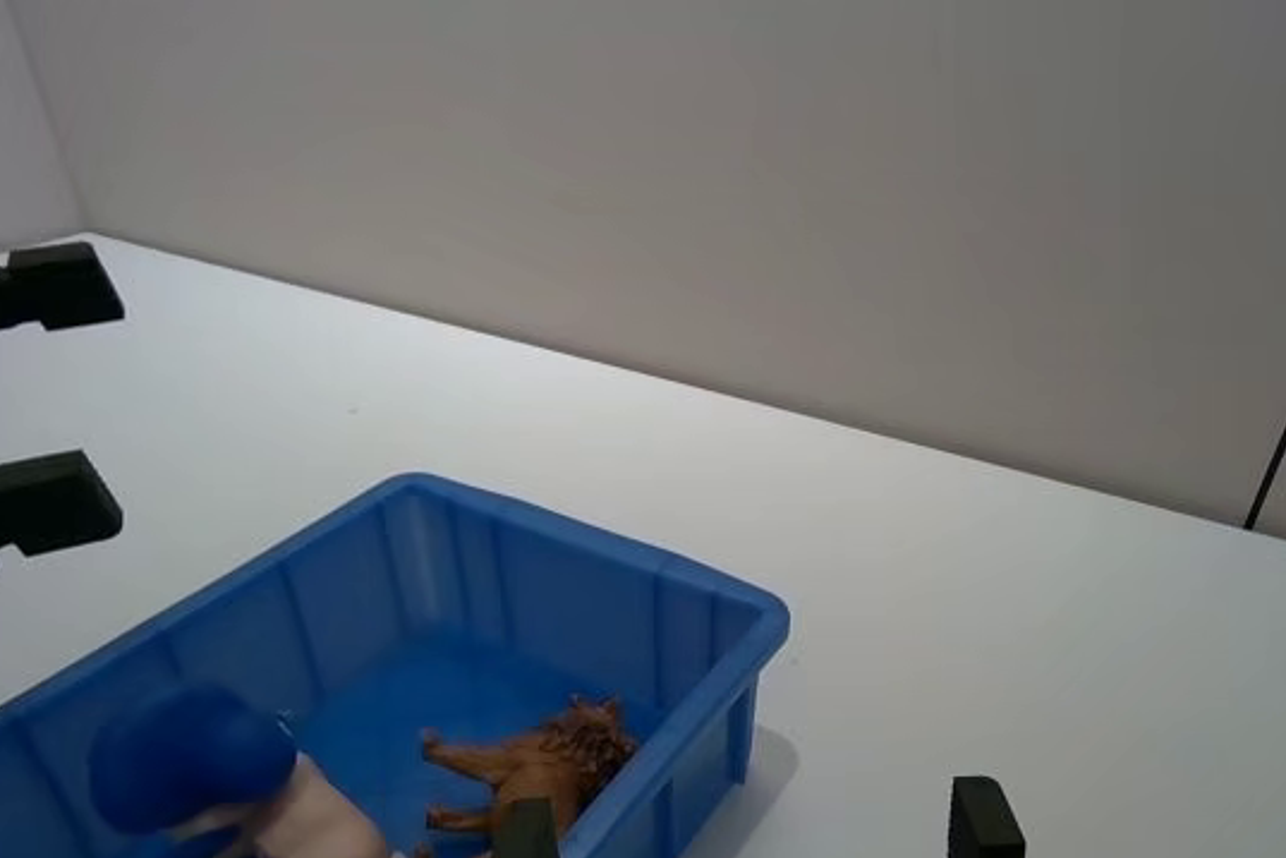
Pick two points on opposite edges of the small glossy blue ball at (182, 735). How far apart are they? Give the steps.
Physical size ≈ 3.9 cm
Edge pixels: (168, 686), (205, 810)
Size in the image = √((205 - 168)² + (810 - 686)²) = 129 px
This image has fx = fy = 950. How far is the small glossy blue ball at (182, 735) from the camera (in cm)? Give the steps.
Depth = focal length × physical size / size in the image = 950 × 3.9 / 129 = 28.7 cm
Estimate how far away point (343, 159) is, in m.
0.674
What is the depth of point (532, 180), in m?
0.612
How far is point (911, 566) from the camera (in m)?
0.471
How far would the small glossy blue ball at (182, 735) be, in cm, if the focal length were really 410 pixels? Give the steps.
Depth = focal length × physical size / size in the image = 410 × 3.9 / 129 = 12.4 cm
